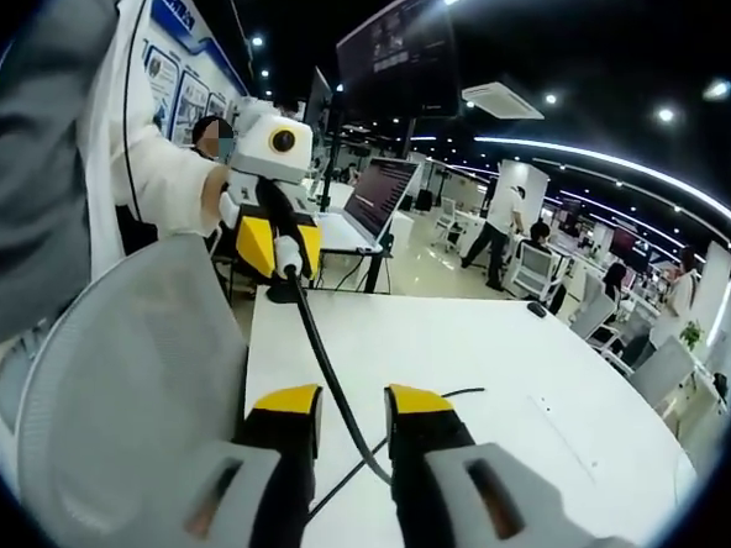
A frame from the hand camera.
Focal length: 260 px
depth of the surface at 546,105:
225 centimeters
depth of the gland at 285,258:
17 centimeters
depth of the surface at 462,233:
444 centimeters
